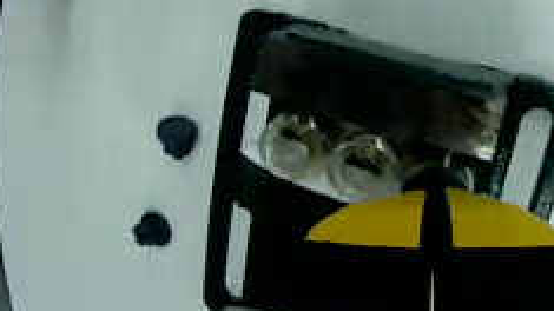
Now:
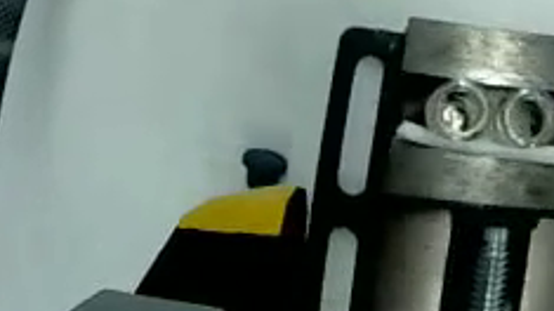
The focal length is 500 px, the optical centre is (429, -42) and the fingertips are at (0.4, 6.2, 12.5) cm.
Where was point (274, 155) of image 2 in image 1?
[189, 124]
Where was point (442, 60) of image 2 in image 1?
[291, 87]
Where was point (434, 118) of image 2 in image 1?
[266, 147]
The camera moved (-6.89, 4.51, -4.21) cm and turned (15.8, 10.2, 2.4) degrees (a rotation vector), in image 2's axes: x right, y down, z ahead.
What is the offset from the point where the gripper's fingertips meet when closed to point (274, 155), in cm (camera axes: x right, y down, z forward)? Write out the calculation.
Same point in image 1: (189, 124)
Lens distortion: too large to triangulate
Depth by eye ~ 18.3 cm
Right of the camera ~ -6.2 cm
Down from the camera ~ 7.9 cm
Offset = (right, down, depth) - fingertips = (-6.2, 7.9, 18.3) - (0.4, 6.2, 12.5) = (-6.6, 1.7, 5.8) cm
Is that point where the fingertips would close? no
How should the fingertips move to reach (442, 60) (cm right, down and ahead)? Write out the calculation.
Same point in image 1: (291, 87)
Lens distortion: small
With the camera's turn undone = (291, 87) rotated by (-15.8, -10.2, -2.4) degrees = (173, 276)
Shift in x = 173 - 442 = -269 px
Pixels from centre = 173 - 429 = -256 px
Depth = (focal length * move right - pixels from centre * move ahead) / shift = (500 * (-6.89) - (-256) * (-4.21)) / (-269) = (-3445 - 1077.76) / (-269) = -4522.76 / (-269) = 16.8 cm
Right of the camera = (x - centre x) * depth / focal length = (442 - 429) * 16.8 / 500 = 0.4 cm
Down from the camera = (y - centre y) * depth / focal length = (60 - (-42)) * 16.8 / 500 = 3.4 cm
Offset = (right, down, depth) - fingertips = (0.4, 3.4, 16.8) - (0.4, 6.2, 12.5) = (0.0, -2.8, 4.3) cm
Is that point where the fingertips would close? no
